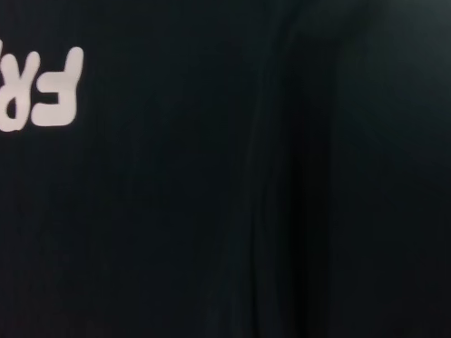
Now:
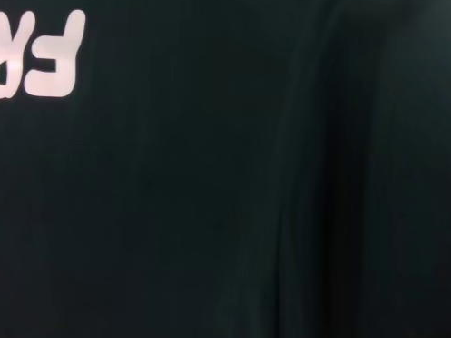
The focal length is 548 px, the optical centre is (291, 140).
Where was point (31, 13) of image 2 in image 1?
[35, 53]
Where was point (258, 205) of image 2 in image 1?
[237, 207]
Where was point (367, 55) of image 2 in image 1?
[323, 67]
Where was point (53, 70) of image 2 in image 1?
[57, 102]
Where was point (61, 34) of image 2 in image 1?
[62, 69]
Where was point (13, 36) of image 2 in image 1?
[20, 75]
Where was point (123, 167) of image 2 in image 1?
[120, 183]
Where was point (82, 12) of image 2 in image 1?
[80, 48]
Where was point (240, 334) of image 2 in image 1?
[227, 324]
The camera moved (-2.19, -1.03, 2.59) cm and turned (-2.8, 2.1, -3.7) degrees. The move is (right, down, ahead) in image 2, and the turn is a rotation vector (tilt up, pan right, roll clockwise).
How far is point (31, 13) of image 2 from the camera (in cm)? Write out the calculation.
Match in image 1: (35, 53)
Lens distortion: small
Corrected for the turn = (35, 53) rotated by (2.8, -2.1, 3.7) degrees = (15, 6)
Shift in x = 15 − 31 = -16 px
Pixels from centre = 15 − 291 = -276 px
Depth = (focal length × move right − pixels from centre × move ahead) / shift = (548 × (-2.19) − (-276) × 2.59) / (-16) = (-1200.12 − (-714.84)) / (-16) = -485.28 / (-16) = 30.3 cm
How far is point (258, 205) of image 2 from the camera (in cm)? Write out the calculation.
Match in image 1: (237, 207)
Lens distortion: small
Corrected for the turn = (237, 207) rotated by (2.8, -2.1, 3.7) degrees = (214, 176)
Shift in x = 214 − 258 = -44 px
Pixels from centre = 214 − 291 = -77 px
Depth = (focal length × move right − pixels from centre × move ahead) / shift = (548 × (-2.19) − (-77) × 2.59) / (-44) = (-1200.12 − (-199.43)) / (-44) = -1000.69 / (-44) = 22.7 cm
